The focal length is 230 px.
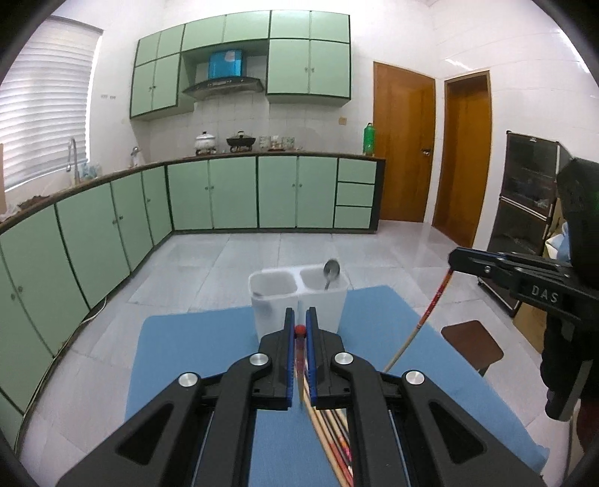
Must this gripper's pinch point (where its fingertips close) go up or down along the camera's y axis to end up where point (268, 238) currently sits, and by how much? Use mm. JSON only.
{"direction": "up", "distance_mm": 185}

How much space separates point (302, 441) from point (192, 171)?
2206mm

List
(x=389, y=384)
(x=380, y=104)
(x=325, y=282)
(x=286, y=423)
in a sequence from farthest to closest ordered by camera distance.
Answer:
1. (x=380, y=104)
2. (x=325, y=282)
3. (x=286, y=423)
4. (x=389, y=384)

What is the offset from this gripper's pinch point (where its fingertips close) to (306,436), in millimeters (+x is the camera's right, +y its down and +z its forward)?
(10, 201, 99)

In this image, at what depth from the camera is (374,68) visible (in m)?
1.872

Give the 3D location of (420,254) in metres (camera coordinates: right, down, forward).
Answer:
(1.105, -0.004, 1.876)

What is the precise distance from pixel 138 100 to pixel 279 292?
2635 millimetres

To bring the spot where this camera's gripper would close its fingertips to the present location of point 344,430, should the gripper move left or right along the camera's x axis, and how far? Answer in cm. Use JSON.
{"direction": "right", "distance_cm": 6.0}

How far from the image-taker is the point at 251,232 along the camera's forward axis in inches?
87.21

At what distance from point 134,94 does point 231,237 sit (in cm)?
199.6

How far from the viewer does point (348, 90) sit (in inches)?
66.16

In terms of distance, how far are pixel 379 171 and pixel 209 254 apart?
1.684 meters

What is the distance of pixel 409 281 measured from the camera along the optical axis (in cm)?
147.7

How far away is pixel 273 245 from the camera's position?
197.4 cm

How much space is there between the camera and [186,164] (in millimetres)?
1859

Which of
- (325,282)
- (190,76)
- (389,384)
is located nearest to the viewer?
(389,384)

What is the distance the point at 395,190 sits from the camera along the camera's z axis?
8.448ft

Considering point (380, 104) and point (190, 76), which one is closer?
point (190, 76)

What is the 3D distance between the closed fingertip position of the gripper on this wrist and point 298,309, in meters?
0.206

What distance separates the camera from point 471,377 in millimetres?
279

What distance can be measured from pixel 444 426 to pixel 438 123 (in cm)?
317.3

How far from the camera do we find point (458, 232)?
226.6 cm

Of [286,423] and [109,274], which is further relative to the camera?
[109,274]

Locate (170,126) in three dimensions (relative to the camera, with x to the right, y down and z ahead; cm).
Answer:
(-150.9, -151.6, 207.9)

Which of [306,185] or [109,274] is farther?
[306,185]

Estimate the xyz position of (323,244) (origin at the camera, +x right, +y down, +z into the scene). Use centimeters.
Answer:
(21.3, -9.6, 201.6)

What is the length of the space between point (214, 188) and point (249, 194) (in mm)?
342
